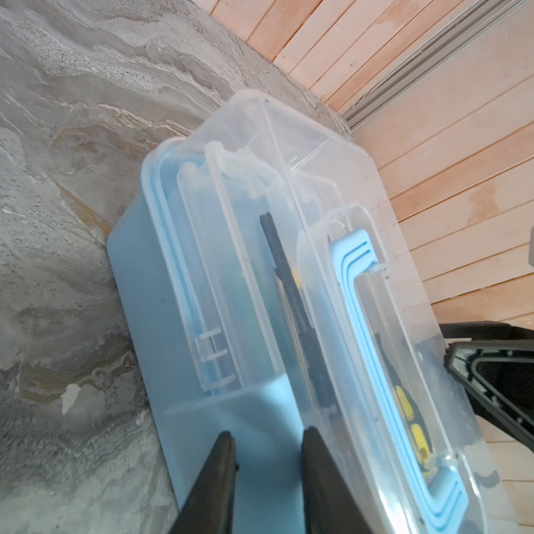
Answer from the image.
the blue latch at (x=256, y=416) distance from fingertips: 1 cm
